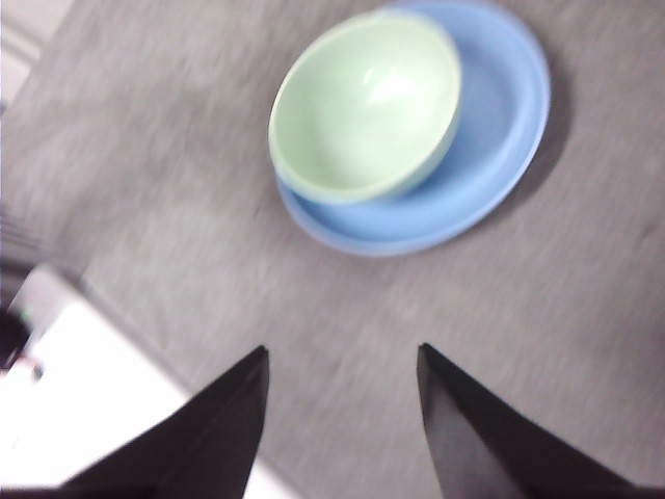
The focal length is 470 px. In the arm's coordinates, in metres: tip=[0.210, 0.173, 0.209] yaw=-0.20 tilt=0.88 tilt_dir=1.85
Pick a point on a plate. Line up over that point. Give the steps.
Plate: pixel (498, 135)
Where the gripper would land: (495, 405)
Error right in the picture: about 0.024 m
Error up in the picture: about 0.172 m
Picture right, in the arm's axes = (cos(yaw), sin(yaw)) = (cos(-0.20), sin(-0.20)) = (0.980, -0.199)
Picture up, in the arm's axes = (-sin(yaw), cos(yaw)) = (0.199, 0.980)
Move = error right * picture right + error up * picture up = 0.024 * (0.980, -0.199) + 0.172 * (0.199, 0.980) = (0.058, 0.164) m
Target = tip + move = (0.210, 0.173) + (0.058, 0.164) = (0.268, 0.337) m
Distance to move = sqrt(0.058^2 + 0.164^2) = 0.174 m
Lined up to begin with (within 0.02 m)? 0.174 >= 0.02, so no
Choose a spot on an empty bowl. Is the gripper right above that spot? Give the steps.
Empty bowl: pixel (366, 105)
Where the gripper would land: (495, 405)
Error right in the picture: about -0.069 m
Error up in the picture: about 0.223 m
Picture right, in the arm's axes = (cos(yaw), sin(yaw)) = (cos(-0.20), sin(-0.20)) = (0.980, -0.199)
Picture up, in the arm's axes = (-sin(yaw), cos(yaw)) = (0.199, 0.980)
Move = error right * picture right + error up * picture up = -0.069 * (0.980, -0.199) + 0.223 * (0.199, 0.980) = (-0.023, 0.232) m
Target = tip + move = (0.210, 0.173) + (-0.023, 0.232) = (0.187, 0.405) m
Distance to move = sqrt((-0.023)^2 + 0.232^2) = 0.233 m
Lined up (within 0.02 m)? 0.233 >= 0.02, so no
